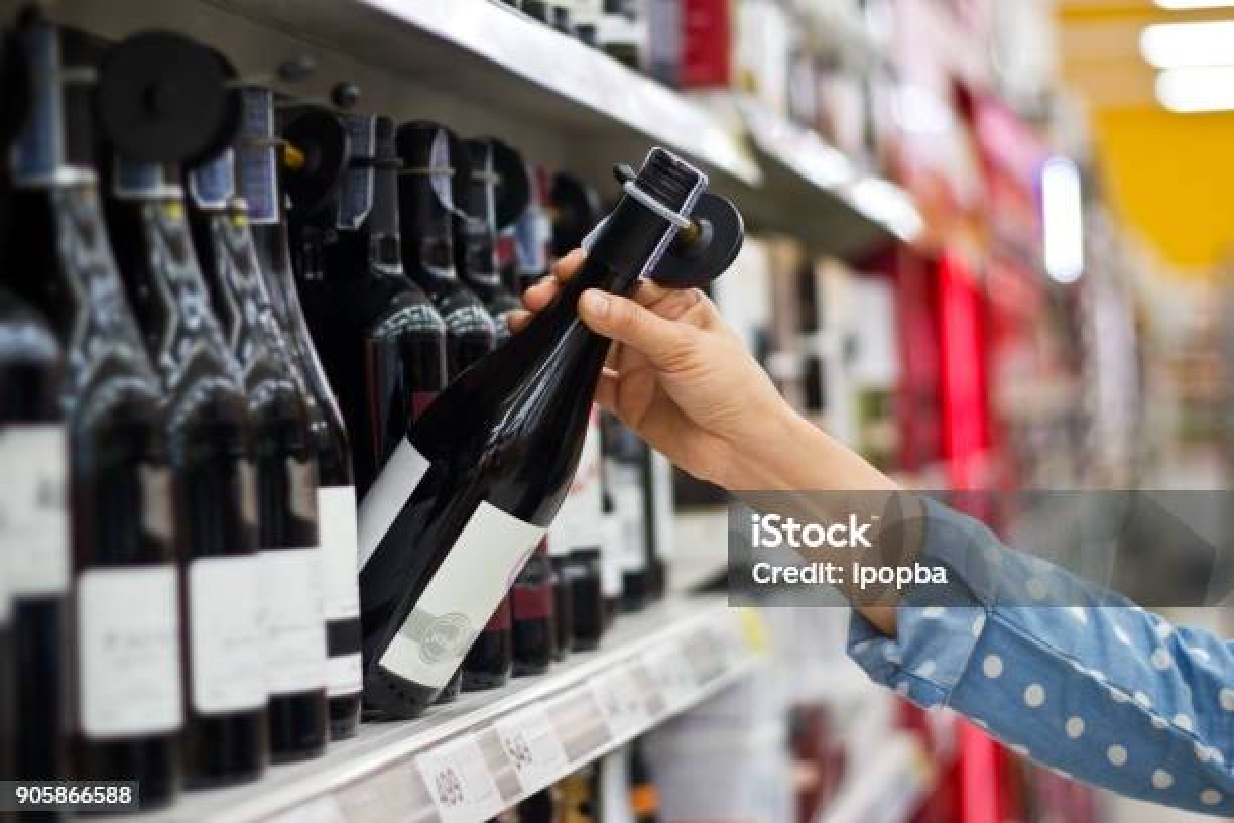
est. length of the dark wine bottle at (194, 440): 0.31 meters
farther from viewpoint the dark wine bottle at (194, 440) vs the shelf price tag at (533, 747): the shelf price tag
